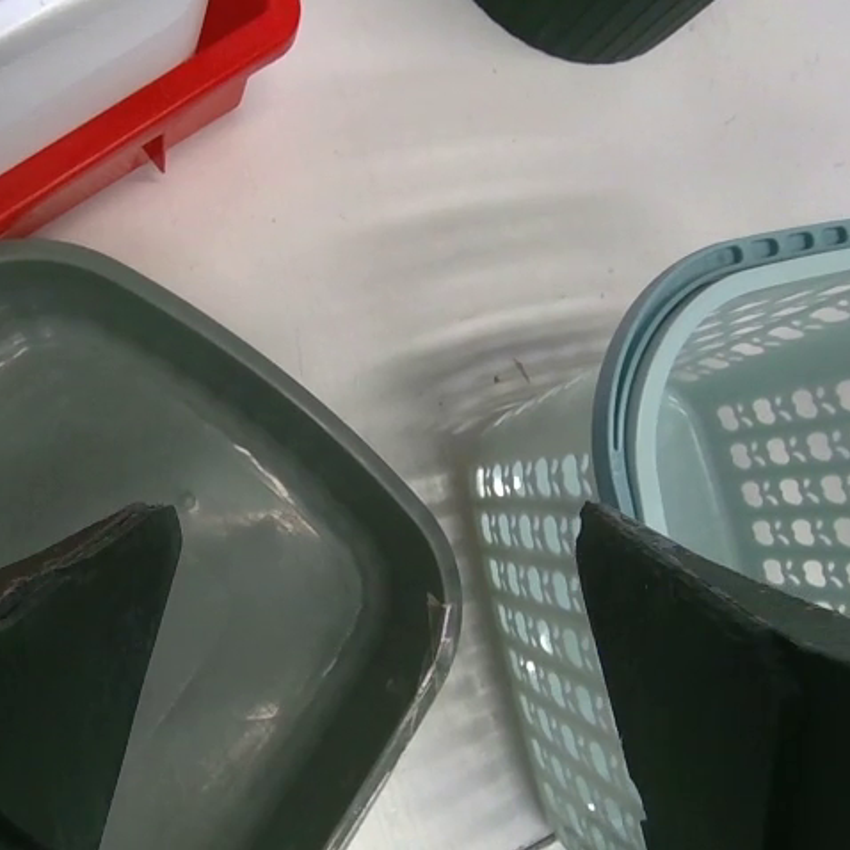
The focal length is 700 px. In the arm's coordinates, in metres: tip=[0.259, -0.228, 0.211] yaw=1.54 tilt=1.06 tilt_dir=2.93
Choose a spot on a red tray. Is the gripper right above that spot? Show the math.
Red tray: pixel (246, 34)
Going straight down, the gripper lands at: (252, 530)
Gap right in the picture ≈ -0.020 m
Gap up in the picture ≈ 0.194 m
Picture right, in the arm's axes = (cos(yaw), sin(yaw)) = (cos(1.54), sin(1.54)) = (0.031, 1.000)
Picture up, in the arm's axes = (-sin(yaw), cos(yaw)) = (-1.000, 0.031)
Move = gap right · picture right + gap up · picture up = -0.020 · (0.031, 1.000) + 0.194 · (-1.000, 0.031) = (-0.195, -0.014) m
Goal = tip + move = (0.259, -0.228) + (-0.195, -0.014) = (0.064, -0.242) m
Length of the move = √((-0.195)² + (-0.014)²) = 0.196 m
Lined up (within 0.02 m)? 0.196 ≥ 0.02, so no
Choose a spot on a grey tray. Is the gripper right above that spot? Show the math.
Grey tray: pixel (43, 392)
Going straight down, the gripper lands at: (252, 530)
Gap right in the picture ≈ -0.094 m
Gap up in the picture ≈ 0.059 m
Picture right, in the arm's axes = (cos(yaw), sin(yaw)) = (cos(1.54), sin(1.54)) = (0.031, 1.000)
Picture up, in the arm's axes = (-sin(yaw), cos(yaw)) = (-1.000, 0.031)
Move = gap right · picture right + gap up · picture up = -0.094 · (0.031, 1.000) + 0.059 · (-1.000, 0.031) = (-0.062, -0.092) m
Goal = tip + move = (0.259, -0.228) + (-0.062, -0.092) = (0.197, -0.320) m
Length of the move = √((-0.062)² + (-0.092)²) = 0.111 m
Lined up (within 0.02 m)? 0.111 ≥ 0.02, so no
